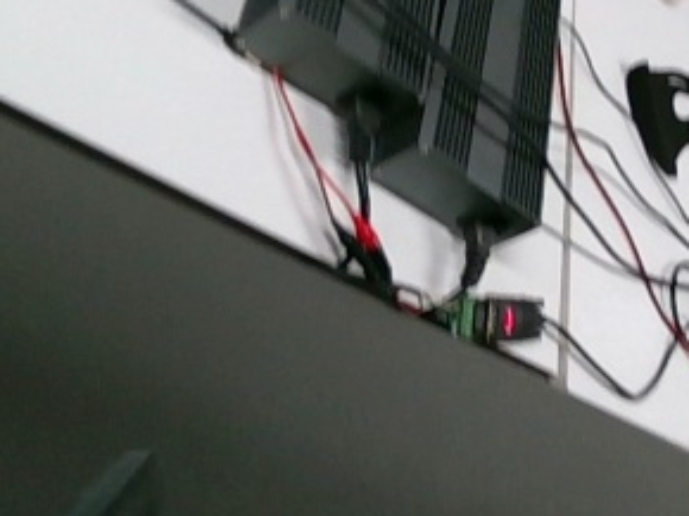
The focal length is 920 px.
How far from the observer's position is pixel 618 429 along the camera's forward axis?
0.701 metres

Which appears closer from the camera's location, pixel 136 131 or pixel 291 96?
pixel 136 131

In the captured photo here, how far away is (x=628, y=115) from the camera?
87.4 cm

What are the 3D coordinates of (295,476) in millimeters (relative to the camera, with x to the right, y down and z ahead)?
(-24, 115, 516)

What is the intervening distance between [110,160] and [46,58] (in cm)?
6.2

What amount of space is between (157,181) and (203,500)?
16.9 cm

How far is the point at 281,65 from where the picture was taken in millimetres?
585

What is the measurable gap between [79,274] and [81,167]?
0.185ft

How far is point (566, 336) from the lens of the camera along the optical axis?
0.706 meters

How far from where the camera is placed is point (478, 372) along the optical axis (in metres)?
0.626

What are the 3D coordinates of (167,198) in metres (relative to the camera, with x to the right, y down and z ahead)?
(-0.095, -0.034, 0.527)

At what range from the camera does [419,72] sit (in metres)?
0.597

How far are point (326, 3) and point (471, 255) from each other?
198mm

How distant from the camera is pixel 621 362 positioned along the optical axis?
74.1 centimetres

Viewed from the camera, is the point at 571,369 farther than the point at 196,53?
Yes

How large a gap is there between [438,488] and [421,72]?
262 mm

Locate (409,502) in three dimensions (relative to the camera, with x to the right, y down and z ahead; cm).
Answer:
(4.0, 14.3, 55.9)

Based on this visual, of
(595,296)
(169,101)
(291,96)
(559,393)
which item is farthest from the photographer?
(595,296)

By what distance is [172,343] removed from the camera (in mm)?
494

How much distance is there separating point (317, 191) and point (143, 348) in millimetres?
159

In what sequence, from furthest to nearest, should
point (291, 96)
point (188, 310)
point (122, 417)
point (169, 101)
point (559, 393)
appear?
point (559, 393) → point (291, 96) → point (169, 101) → point (188, 310) → point (122, 417)

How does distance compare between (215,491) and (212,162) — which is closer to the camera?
(215,491)

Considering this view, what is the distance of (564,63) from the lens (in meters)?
0.828
